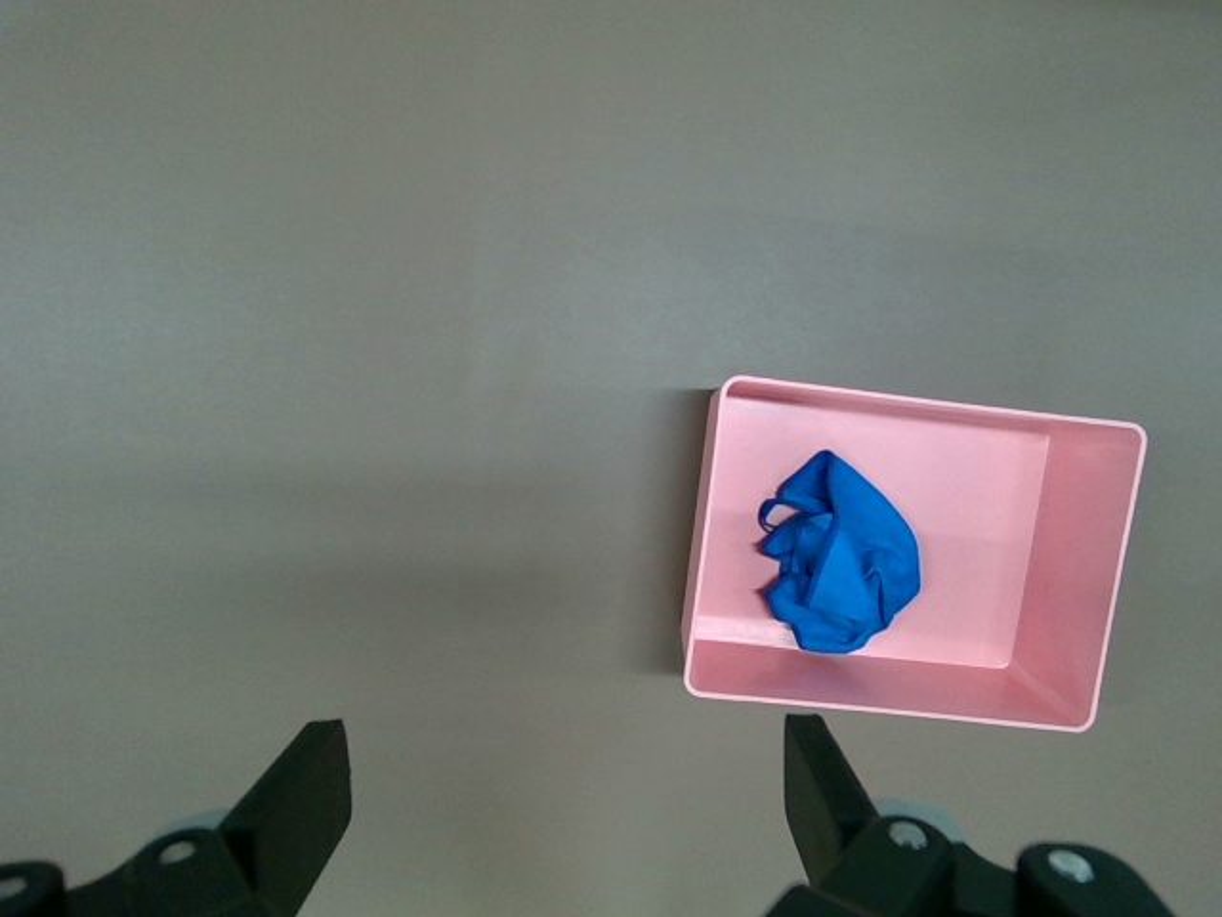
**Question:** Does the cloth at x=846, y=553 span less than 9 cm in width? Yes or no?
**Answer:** no

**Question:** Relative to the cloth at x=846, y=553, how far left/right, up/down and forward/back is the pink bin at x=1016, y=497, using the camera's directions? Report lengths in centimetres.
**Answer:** right: 16.6; up: 4.2; forward: 4.8

